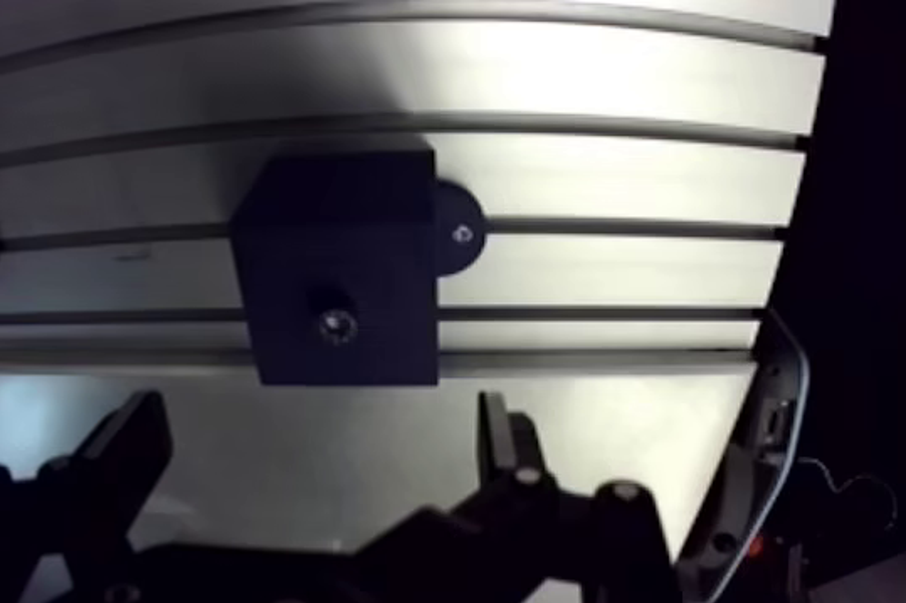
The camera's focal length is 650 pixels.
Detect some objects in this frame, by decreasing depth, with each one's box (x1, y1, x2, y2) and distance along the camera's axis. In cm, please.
- black plastic part: [434, 181, 489, 275], 28.4 cm
- black plastic part: [230, 151, 439, 385], 22.7 cm

